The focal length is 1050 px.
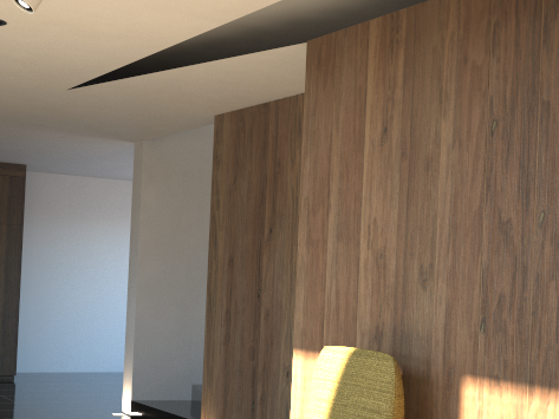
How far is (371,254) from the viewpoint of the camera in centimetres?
506

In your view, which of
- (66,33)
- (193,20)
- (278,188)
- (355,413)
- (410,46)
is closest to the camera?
(355,413)

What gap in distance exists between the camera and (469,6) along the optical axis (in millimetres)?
4570

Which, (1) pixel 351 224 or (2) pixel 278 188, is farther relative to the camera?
(2) pixel 278 188

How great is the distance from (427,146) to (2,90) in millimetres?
4036

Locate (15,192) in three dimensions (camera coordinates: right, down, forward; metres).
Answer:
(-3.29, -0.20, 13.01)

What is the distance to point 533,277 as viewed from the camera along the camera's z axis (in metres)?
4.11

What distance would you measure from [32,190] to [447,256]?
405 inches

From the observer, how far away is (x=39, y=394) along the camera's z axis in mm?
11471

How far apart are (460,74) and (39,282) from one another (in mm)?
10362

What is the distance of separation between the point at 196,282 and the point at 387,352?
5.68 meters

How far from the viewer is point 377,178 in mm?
5062

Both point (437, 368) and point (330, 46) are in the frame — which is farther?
point (330, 46)

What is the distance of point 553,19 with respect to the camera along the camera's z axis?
413 cm

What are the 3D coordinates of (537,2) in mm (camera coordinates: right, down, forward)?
(1018, -816, 4213)

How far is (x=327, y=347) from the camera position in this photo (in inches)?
193

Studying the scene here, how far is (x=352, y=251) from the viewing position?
5.20 metres

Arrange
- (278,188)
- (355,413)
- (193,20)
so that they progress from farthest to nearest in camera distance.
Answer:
(278,188)
(193,20)
(355,413)

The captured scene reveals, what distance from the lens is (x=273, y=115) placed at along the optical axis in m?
7.65

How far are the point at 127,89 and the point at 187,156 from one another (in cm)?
302

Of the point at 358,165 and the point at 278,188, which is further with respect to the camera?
the point at 278,188

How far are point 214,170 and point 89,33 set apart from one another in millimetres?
2778

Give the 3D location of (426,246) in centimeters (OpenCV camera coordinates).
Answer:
(65, 17, 470)
